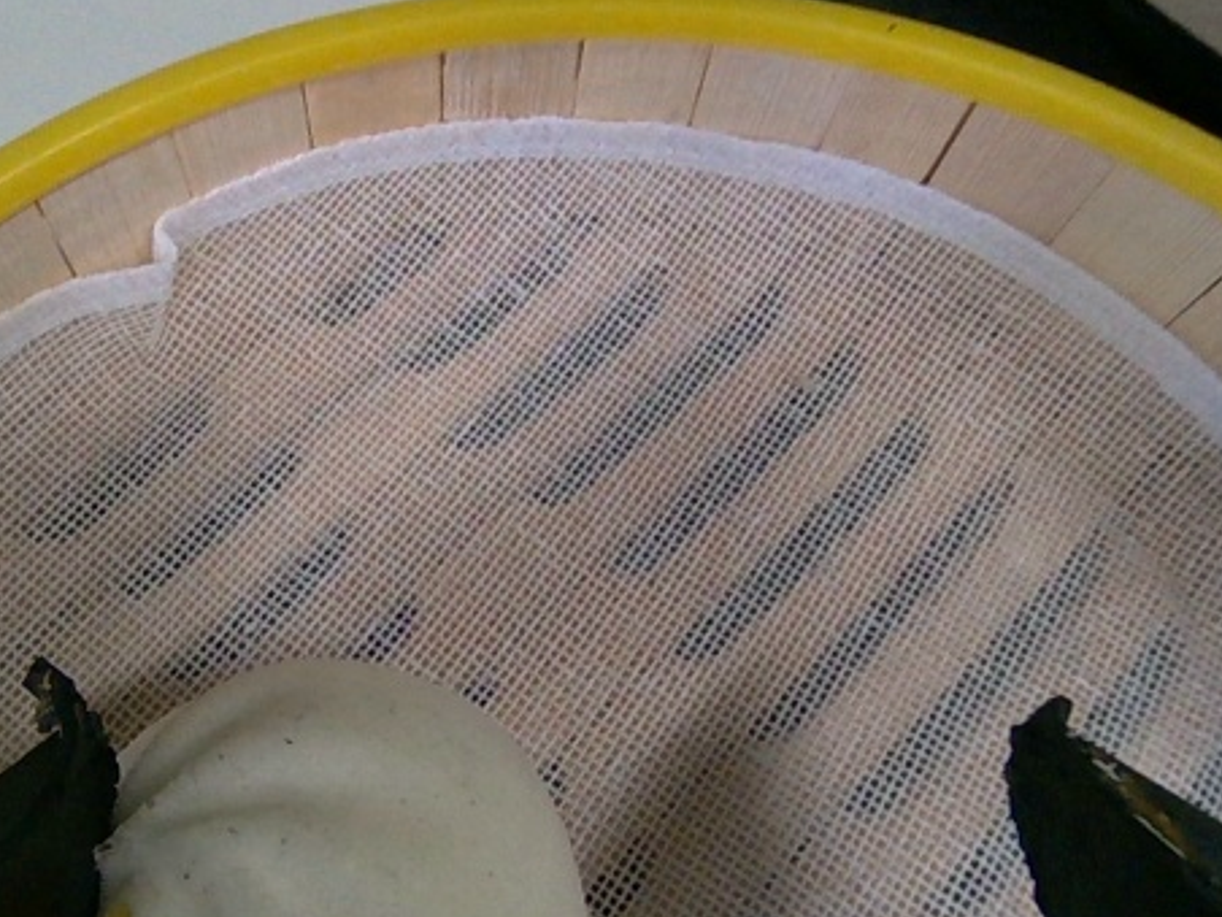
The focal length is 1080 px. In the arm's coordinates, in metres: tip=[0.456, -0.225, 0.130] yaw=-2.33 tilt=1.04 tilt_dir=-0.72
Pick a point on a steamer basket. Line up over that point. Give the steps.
Steamer basket: at (1177, 223)
Going straight down, the gripper lands at: (547, 756)
Gap right in the image ≈ 0.074 m
Gap up in the image ≈ 0.061 m
Image right, in the arm's axes = (cos(yaw), sin(yaw)) = (cos(-2.33), sin(-2.33)) = (-0.688, -0.725)
Image up, in the arm's axes = (-sin(yaw), cos(yaw)) = (0.725, -0.688)
Move = gap right × image right + gap up × image up = 0.074 × (-0.688, -0.725) + 0.061 × (0.725, -0.688) = (-0.007, -0.096) m
Target = tip + move = (0.456, -0.225) + (-0.007, -0.096) = (0.449, -0.321) m
Distance to move = √((-0.007)² + (-0.096)²) = 0.096 m
Lined up to begin with (within 0.02 m)? 0.096 ≥ 0.02, so no
